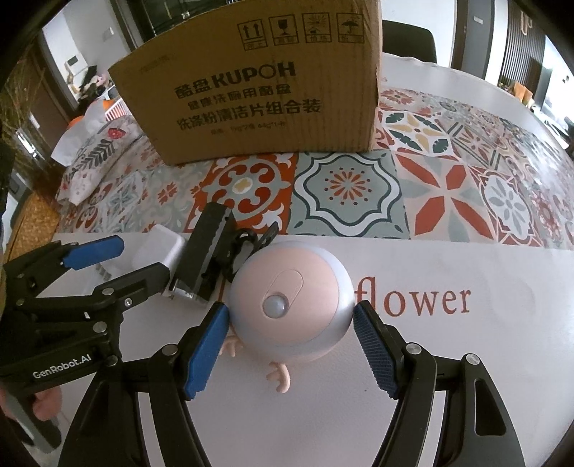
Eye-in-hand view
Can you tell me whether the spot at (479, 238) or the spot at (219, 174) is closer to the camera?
spot at (479, 238)
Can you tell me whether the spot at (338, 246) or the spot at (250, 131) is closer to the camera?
spot at (338, 246)
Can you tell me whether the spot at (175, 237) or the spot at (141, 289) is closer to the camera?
spot at (141, 289)
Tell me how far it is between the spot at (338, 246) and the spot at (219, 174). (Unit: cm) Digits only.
13.7
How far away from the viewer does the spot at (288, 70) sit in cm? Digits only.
11.9
